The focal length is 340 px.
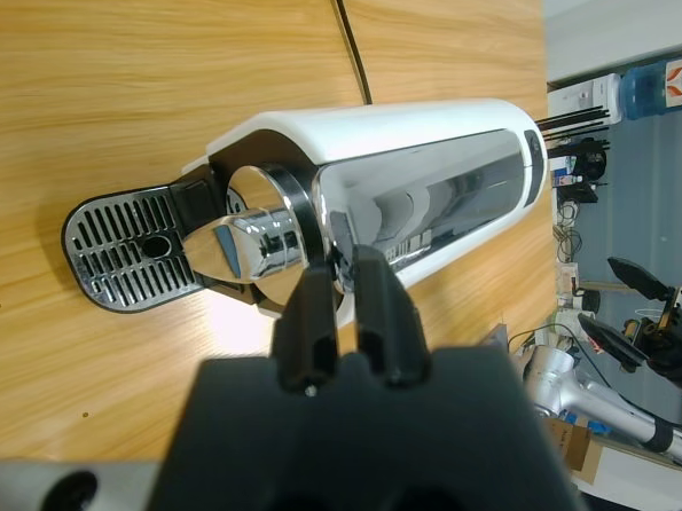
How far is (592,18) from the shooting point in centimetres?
167.5

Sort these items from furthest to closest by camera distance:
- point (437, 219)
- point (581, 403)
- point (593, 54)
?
point (593, 54), point (581, 403), point (437, 219)

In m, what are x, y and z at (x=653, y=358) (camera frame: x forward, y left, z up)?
(0.444, -0.421, -0.138)

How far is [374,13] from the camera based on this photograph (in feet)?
1.439

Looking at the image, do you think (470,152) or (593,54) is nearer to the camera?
(470,152)

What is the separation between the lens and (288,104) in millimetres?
362

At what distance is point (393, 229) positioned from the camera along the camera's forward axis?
0.579ft

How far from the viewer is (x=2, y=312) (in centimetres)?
22.0

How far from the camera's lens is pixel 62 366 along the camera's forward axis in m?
0.242

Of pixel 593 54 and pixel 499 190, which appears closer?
pixel 499 190

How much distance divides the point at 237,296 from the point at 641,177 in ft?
9.457

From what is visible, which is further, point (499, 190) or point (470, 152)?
point (499, 190)

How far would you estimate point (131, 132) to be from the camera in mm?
268

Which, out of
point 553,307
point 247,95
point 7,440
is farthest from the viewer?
point 553,307

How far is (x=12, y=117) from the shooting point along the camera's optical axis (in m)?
0.221

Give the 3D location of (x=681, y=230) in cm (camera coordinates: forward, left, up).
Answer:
(213.9, -217.2, 15.8)

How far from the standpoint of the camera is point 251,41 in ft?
1.091

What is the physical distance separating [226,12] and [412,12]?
0.950 ft

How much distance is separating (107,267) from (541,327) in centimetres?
98.9

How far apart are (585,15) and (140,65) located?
2.205 metres

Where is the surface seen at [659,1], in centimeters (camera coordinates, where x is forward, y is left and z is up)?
(148.9, -141.9, 113.3)

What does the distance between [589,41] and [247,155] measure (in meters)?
2.249

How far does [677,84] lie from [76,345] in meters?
2.440
